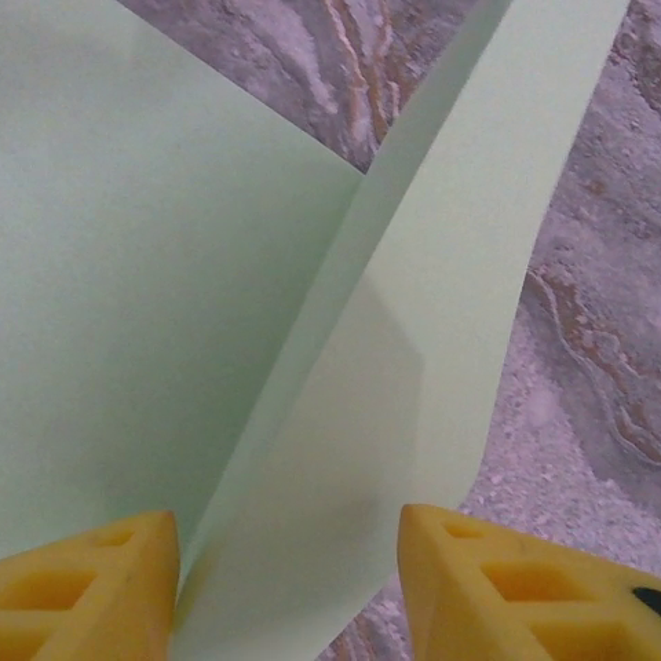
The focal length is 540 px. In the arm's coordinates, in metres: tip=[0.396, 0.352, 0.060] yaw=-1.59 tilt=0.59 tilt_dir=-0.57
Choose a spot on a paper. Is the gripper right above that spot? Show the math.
Paper: pixel (103, 258)
Spot straight below the gripper: (283, 529)
Error right in the picture ~ -0.030 m
Error up in the picture ~ 0.053 m
Picture right, in the arm's axes = (cos(yaw), sin(yaw)) = (cos(-1.59), sin(-1.59)) = (-0.019, -1.000)
Picture up, in the arm's axes = (-sin(yaw), cos(yaw)) = (1.000, -0.019)
Move = error right * picture right + error up * picture up = -0.030 * (-0.019, -1.000) + 0.053 * (1.000, -0.019) = (0.054, 0.029) m
Goal = tip + move = (0.396, 0.352) + (0.054, 0.029) = (0.450, 0.381) m
Distance to move = sqrt(0.054**2 + 0.029**2) = 0.061 m
Lined up (within 0.02 m)? 0.061 >= 0.02, so no
